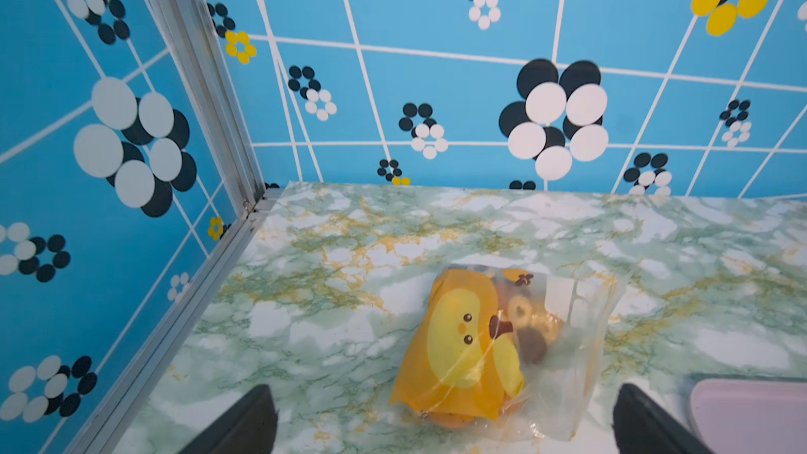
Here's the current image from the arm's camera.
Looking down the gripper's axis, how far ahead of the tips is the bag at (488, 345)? 155 mm
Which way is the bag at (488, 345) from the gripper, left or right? right
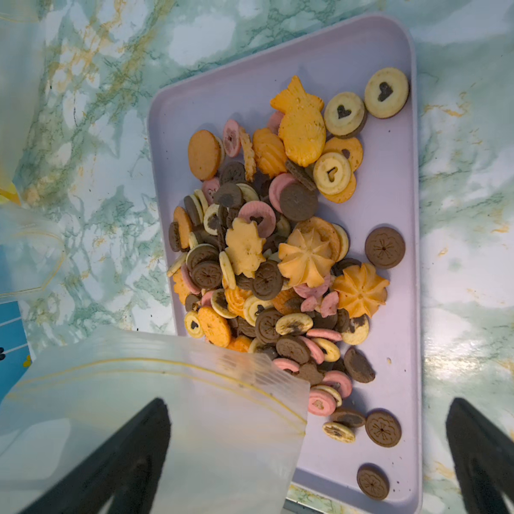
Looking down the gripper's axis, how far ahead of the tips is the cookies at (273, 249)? 153 mm
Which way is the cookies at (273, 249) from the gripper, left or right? left
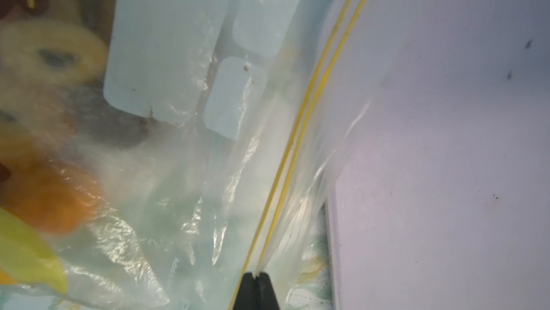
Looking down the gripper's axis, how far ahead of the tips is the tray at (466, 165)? 58 mm
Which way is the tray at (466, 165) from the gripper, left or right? right
